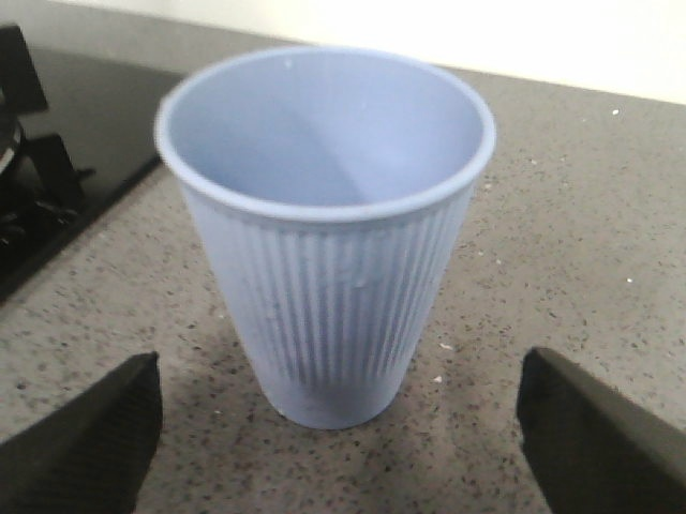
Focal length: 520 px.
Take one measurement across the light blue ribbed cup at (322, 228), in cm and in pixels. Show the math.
Actual size ~ 7.3 cm
Opposite edges: (216, 274), (489, 158)
Size in pixels = sqrt((489 - 216)**2 + (274 - 158)**2) = 297 px
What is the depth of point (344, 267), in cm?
11.5
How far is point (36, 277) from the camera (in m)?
0.235
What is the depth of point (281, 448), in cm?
17.9
